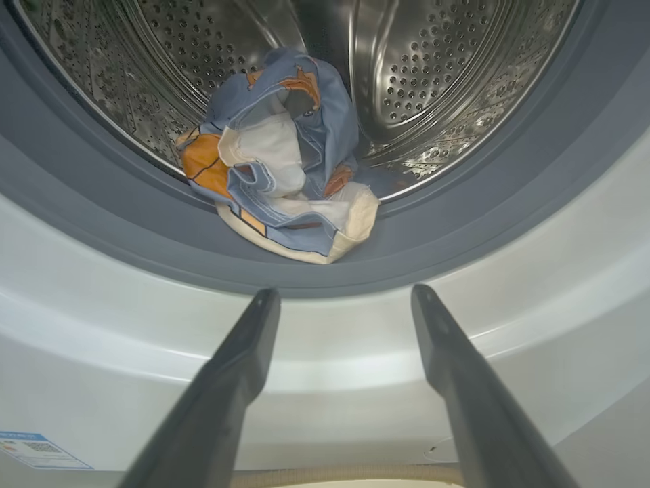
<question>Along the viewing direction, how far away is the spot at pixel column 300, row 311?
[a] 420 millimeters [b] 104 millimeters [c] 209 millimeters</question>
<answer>[c] 209 millimeters</answer>
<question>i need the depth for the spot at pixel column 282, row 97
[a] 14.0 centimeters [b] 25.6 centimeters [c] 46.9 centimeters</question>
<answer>[b] 25.6 centimeters</answer>
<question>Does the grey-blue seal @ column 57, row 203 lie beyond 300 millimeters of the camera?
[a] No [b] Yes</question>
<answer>[a] No</answer>
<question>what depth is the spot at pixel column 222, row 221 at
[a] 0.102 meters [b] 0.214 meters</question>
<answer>[b] 0.214 meters</answer>
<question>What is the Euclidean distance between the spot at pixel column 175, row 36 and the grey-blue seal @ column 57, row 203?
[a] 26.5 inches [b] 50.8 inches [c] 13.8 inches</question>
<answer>[c] 13.8 inches</answer>
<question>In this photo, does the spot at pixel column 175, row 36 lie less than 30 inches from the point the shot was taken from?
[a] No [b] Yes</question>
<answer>[b] Yes</answer>
